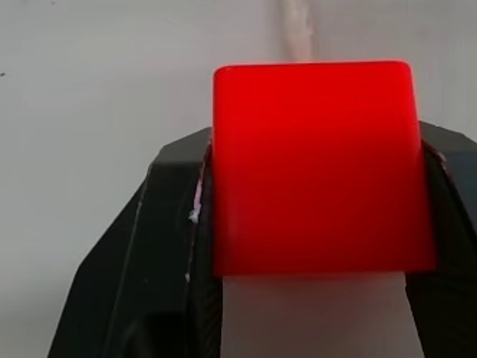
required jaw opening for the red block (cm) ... 2.9
